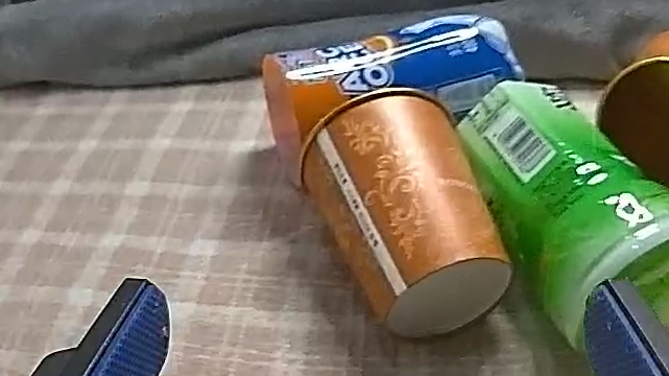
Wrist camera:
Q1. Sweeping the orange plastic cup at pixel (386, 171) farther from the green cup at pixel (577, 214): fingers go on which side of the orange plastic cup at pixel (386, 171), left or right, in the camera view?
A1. right

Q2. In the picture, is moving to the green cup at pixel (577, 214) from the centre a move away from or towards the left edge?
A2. away from

